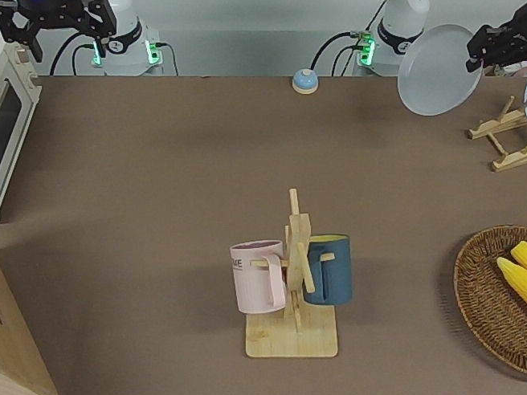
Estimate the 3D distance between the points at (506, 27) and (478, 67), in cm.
10.4
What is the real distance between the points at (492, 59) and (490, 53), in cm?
3.1
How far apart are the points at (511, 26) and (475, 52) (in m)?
0.071
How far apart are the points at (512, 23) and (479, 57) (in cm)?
7.9
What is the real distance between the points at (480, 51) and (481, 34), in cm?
3.3
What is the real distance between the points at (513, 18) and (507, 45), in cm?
4.7
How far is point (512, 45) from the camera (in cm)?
84.8
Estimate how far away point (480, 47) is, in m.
0.860
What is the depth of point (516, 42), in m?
0.856
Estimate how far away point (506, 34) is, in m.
0.837
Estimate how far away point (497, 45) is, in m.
0.860
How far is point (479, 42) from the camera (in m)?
0.861
